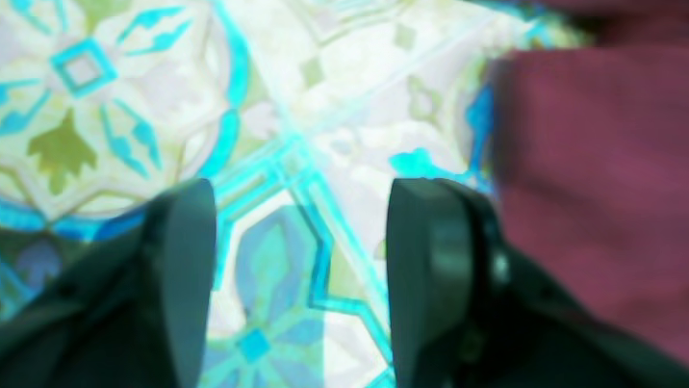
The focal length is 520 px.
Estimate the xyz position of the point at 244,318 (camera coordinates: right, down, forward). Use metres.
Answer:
(-0.029, 0.036, 0.147)

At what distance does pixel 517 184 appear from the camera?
18.4 centimetres

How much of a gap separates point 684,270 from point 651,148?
0.153 ft

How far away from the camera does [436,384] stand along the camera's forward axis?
92 millimetres

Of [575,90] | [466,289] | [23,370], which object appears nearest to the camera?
[23,370]

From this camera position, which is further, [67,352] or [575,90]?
[575,90]

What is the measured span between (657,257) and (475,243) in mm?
140

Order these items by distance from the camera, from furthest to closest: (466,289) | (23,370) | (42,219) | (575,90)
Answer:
(575,90), (42,219), (466,289), (23,370)

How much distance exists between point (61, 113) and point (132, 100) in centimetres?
1.8

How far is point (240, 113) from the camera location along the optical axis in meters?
0.154

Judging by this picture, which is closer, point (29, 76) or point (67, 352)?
point (67, 352)

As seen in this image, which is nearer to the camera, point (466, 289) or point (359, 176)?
point (466, 289)

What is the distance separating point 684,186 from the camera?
20.6 centimetres

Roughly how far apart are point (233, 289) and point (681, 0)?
0.649 ft

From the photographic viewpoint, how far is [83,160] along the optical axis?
13.7cm

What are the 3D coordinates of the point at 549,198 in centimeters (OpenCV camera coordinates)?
(7.1, 0.2, 18.5)

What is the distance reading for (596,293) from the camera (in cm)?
18.0

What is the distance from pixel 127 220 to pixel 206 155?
2.8 cm

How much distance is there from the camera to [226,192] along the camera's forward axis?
150 mm

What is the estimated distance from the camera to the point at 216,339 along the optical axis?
0.471 feet

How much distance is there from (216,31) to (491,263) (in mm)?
109

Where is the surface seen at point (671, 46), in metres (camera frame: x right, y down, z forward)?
(0.124, -0.055, 0.210)

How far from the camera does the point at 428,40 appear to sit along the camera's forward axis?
7.06 inches
